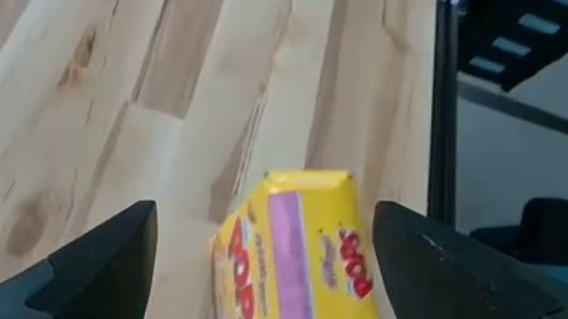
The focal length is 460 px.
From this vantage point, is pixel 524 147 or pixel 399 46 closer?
pixel 399 46

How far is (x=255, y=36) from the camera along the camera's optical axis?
1.176ft

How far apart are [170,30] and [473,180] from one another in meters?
1.273

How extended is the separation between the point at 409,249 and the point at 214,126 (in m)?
0.240

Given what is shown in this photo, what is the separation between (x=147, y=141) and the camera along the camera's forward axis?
29.8 centimetres

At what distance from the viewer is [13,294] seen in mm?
60

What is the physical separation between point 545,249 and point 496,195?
0.829 meters

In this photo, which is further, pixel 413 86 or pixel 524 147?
pixel 524 147

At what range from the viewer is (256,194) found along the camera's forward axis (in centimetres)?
19.0

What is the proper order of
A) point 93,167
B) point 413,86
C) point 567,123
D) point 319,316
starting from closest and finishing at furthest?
point 319,316
point 93,167
point 413,86
point 567,123

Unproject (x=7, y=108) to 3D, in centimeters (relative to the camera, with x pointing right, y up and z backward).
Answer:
(-17.7, 3.2, -27.6)

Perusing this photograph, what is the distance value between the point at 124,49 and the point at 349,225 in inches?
8.81

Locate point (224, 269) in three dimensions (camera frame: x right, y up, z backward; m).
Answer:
(-0.032, -0.058, -0.243)

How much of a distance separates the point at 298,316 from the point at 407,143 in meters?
0.233

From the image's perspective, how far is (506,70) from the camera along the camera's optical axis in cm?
64.4

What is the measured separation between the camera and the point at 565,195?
1.521m

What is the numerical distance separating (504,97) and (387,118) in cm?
140.8

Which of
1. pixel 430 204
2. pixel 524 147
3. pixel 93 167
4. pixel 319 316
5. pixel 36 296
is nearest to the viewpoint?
pixel 36 296

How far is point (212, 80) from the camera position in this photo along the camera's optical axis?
0.332 metres

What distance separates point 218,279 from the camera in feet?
0.838

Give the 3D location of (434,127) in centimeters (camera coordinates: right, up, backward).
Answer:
(11.7, 2.6, -37.8)

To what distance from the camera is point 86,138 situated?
0.936ft

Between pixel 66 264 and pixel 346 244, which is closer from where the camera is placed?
pixel 66 264
